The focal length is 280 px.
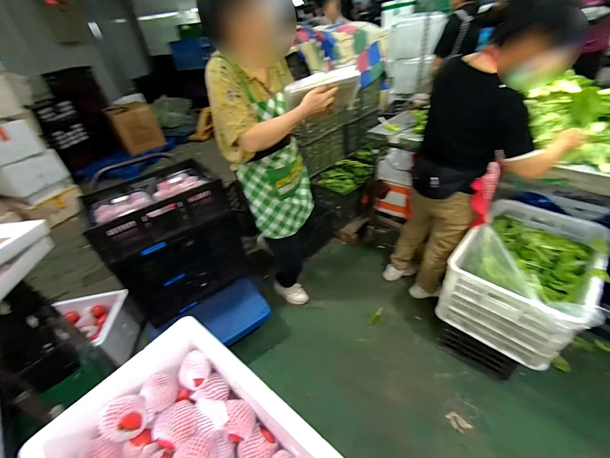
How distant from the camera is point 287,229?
4.600 ft

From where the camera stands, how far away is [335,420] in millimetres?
1261

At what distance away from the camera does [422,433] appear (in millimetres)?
1137

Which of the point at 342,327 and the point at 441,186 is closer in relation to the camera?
the point at 441,186

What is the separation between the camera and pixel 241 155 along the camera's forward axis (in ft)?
3.750

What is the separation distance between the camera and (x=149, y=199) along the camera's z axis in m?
1.448

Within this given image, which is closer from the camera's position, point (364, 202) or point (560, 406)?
point (560, 406)

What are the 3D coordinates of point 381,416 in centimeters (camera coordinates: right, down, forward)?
(33.8, 82.9, 124.5)

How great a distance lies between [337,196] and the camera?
2.061 metres

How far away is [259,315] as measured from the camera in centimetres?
151.3

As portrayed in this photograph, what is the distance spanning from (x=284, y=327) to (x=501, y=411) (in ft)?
3.544

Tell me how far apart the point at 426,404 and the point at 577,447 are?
52.0cm

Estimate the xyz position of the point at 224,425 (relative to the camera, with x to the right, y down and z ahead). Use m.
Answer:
(-0.177, 0.432, 0.621)

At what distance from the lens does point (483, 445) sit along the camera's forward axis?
1.101 metres

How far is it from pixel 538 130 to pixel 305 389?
163.1cm

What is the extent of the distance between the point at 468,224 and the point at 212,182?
118.0cm

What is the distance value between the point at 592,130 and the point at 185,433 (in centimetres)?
188.1

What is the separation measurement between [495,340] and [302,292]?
984mm

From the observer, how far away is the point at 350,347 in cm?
157.3

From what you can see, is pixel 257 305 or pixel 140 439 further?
pixel 257 305

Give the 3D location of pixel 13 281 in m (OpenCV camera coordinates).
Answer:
(-0.854, 0.154, 0.827)

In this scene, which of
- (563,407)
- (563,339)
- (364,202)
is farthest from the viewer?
(364,202)

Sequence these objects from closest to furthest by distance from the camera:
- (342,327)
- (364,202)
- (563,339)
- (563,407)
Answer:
1. (563,339)
2. (563,407)
3. (342,327)
4. (364,202)
